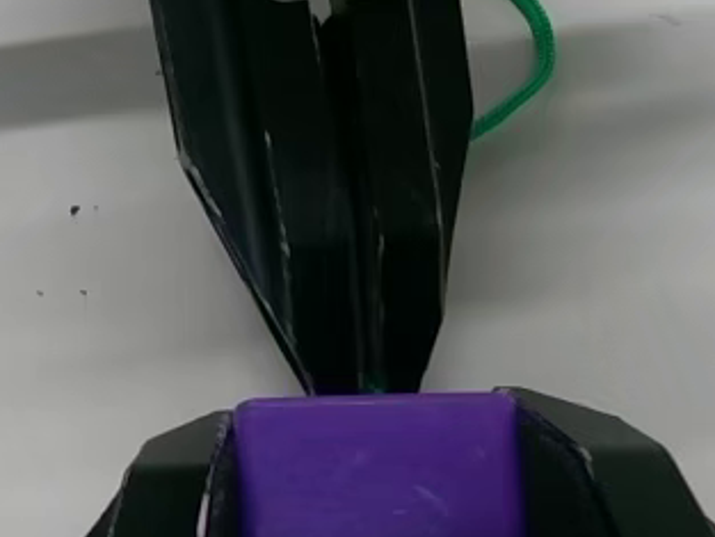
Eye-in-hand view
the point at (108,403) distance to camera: 4.7 in.
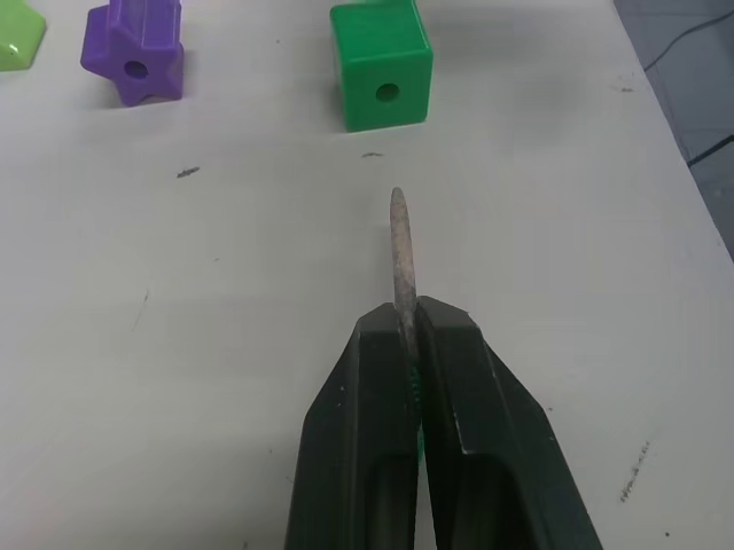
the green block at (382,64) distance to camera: 5.4 in.
